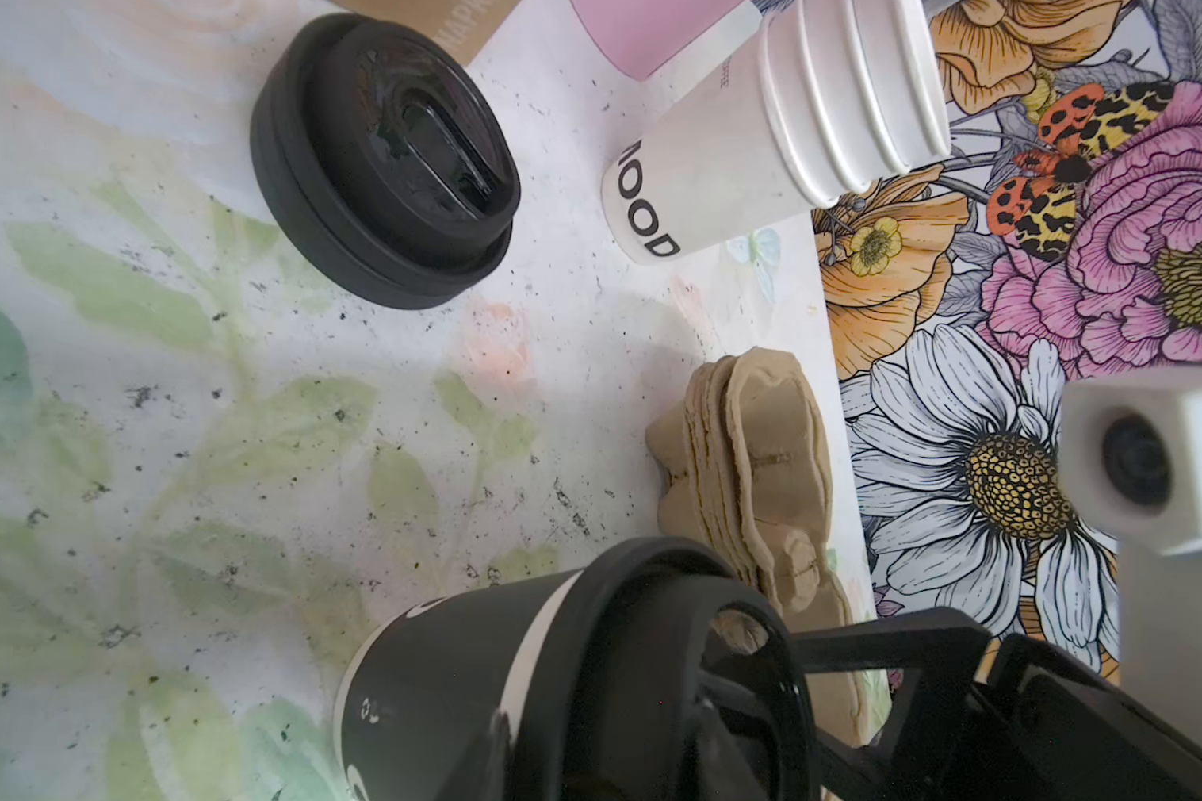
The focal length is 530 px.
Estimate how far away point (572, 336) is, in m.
0.28
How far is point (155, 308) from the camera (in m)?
0.15
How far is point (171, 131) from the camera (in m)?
0.16
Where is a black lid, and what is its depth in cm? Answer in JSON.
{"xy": [383, 159], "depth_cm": 16.4}
